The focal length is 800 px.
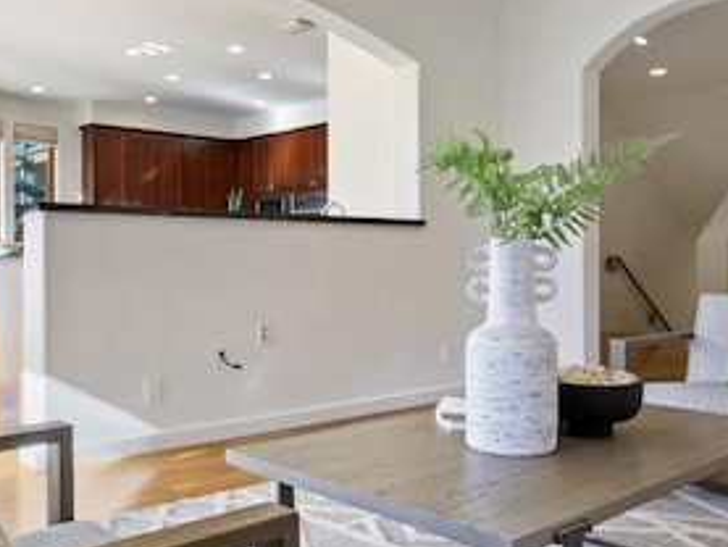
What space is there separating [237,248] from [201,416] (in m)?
0.83

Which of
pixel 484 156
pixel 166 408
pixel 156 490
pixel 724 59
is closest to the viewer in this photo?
pixel 484 156

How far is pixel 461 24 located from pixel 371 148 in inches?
36.2

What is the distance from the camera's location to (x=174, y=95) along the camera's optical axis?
26.5 ft

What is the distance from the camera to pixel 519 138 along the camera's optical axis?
5188 mm

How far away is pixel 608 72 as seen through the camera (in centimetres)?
710

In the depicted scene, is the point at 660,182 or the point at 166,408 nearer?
the point at 166,408

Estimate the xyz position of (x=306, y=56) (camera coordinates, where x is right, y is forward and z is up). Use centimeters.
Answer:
(-51, 658, 179)

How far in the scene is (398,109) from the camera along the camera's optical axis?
4905mm

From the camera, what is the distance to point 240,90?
26.1 ft

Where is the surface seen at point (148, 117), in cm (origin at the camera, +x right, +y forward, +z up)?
(-237, 844, 170)

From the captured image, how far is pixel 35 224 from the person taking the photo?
3167mm

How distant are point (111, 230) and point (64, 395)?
74cm

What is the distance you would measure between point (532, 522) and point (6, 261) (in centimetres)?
335

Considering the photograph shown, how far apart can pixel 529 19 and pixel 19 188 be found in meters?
5.18

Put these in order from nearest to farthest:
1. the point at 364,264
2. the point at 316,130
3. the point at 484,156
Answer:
the point at 484,156, the point at 364,264, the point at 316,130

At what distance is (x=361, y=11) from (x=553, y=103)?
4.47ft

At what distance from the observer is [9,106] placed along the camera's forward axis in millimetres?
7571

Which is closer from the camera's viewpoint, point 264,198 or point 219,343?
point 219,343

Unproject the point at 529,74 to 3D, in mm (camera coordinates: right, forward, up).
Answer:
(1000, 5148, 1237)

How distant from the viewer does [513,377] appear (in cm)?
192

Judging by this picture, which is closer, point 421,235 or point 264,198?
point 421,235

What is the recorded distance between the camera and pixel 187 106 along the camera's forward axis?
28.3 feet
